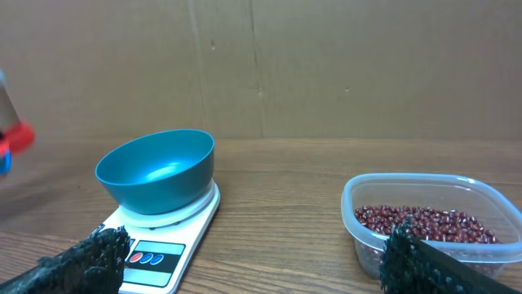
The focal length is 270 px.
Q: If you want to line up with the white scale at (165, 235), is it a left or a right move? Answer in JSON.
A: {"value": "left"}
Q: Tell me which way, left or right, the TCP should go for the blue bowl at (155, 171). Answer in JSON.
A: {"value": "left"}
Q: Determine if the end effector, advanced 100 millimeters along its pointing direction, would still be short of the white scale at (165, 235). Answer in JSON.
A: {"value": true}
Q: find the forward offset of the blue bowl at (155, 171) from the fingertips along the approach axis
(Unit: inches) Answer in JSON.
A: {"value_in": 12.5}
